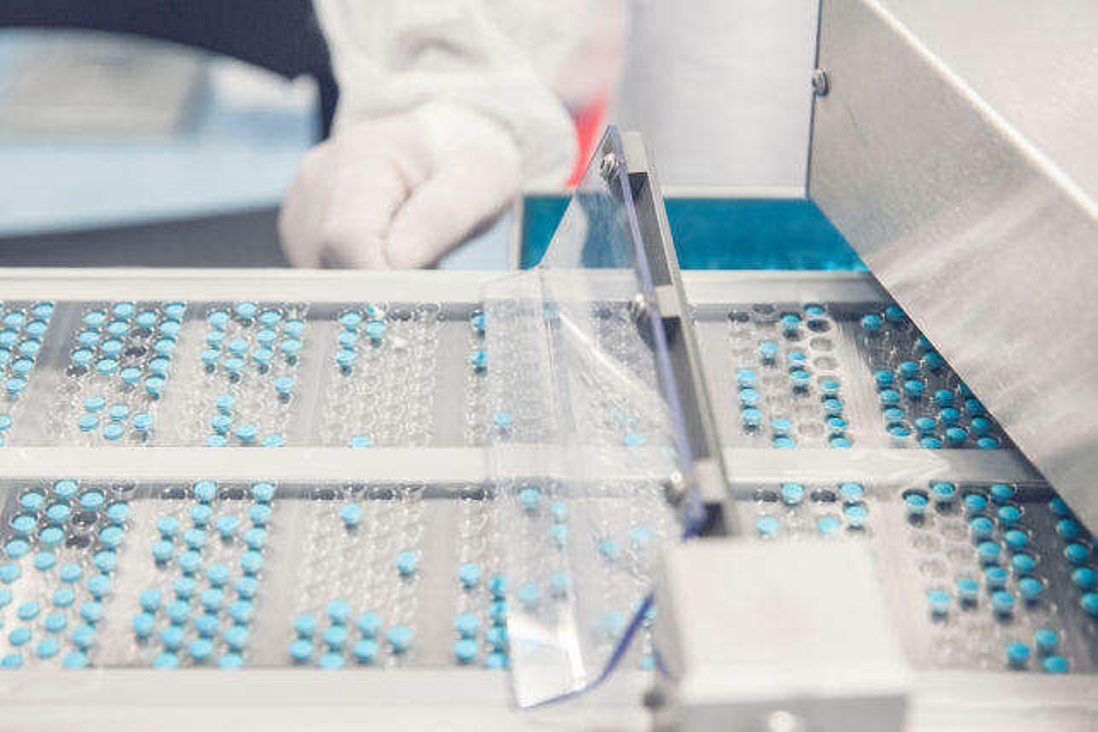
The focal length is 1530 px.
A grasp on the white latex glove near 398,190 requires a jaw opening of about 8cm.
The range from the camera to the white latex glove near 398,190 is 79cm.
